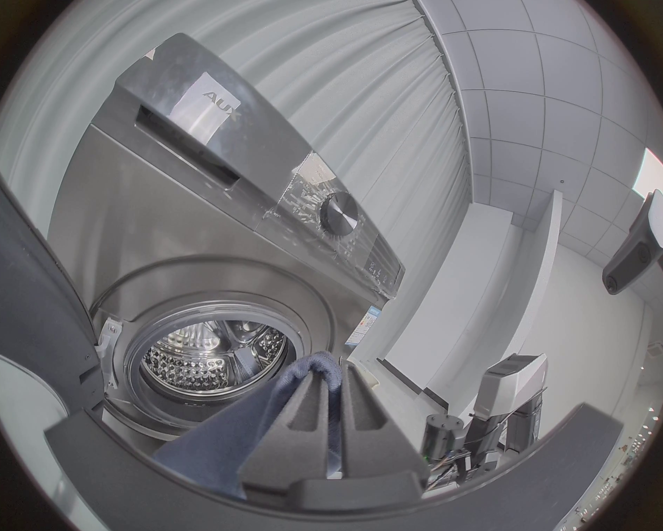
Along the camera's viewing axis, point (x=432, y=256) is 203.9 cm out.
Along the camera's viewing axis, point (x=254, y=296) is 23.6 cm out.
In this image, the depth of point (x=281, y=229) is roughly 20.9 cm.
Point (x=432, y=256) lies at a distance from point (x=208, y=385) of about 232.7 cm.
Going straight from point (x=281, y=229) to point (x=258, y=341) covers 54.2 cm.
The depth offset of point (x=258, y=341) relative to point (x=208, y=385) is 18.8 cm.
From the viewpoint of this photo, point (x=318, y=301) is 30.8 cm away.
